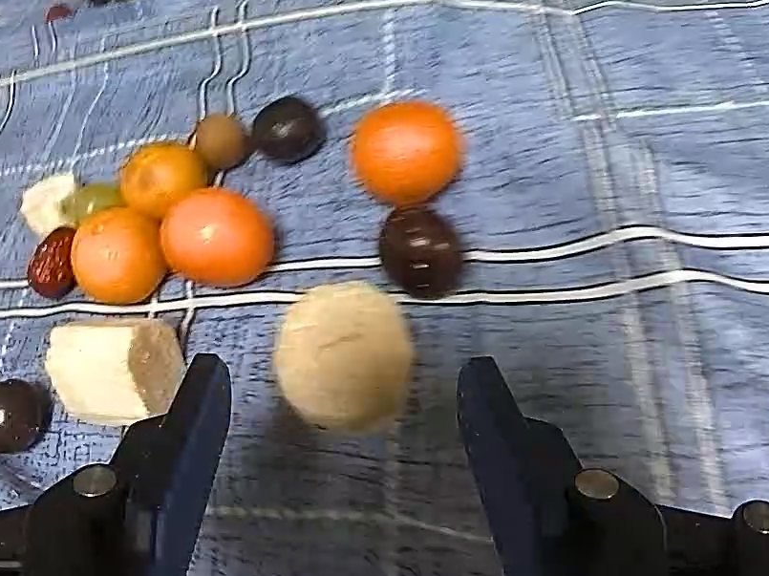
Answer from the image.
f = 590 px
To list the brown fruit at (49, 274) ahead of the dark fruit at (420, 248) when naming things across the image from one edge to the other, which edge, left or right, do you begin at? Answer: left
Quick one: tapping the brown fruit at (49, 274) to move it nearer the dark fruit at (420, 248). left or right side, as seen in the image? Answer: left
